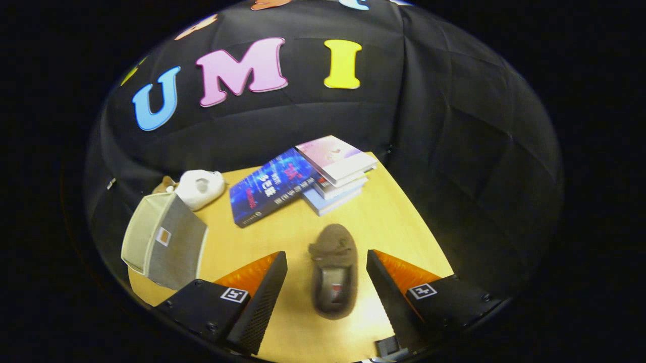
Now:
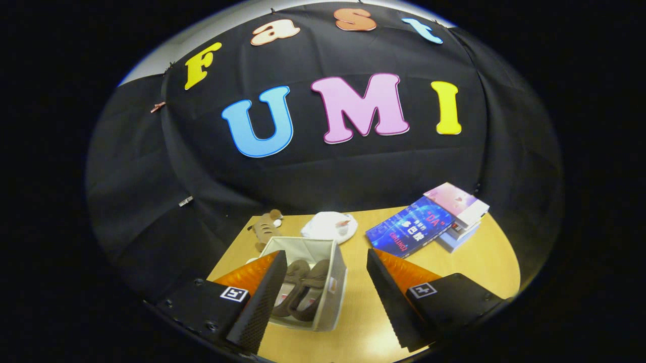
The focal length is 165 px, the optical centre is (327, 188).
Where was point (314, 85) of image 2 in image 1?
[198, 61]
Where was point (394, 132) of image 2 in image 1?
[269, 88]
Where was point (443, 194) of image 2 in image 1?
[319, 146]
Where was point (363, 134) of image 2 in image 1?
[236, 94]
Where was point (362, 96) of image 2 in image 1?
[239, 60]
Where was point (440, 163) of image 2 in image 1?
[331, 118]
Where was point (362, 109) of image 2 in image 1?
[237, 72]
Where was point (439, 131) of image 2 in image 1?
[327, 85]
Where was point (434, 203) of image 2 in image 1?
[301, 154]
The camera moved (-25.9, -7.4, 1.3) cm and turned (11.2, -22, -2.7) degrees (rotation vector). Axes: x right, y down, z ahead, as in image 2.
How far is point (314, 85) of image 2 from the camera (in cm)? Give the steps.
In image 1: (198, 61)
Lens distortion: too large to triangulate
Depth ≈ 51.4 cm
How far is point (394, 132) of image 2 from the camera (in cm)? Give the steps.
In image 1: (269, 88)
Lens distortion: too large to triangulate
Depth ≈ 59.7 cm
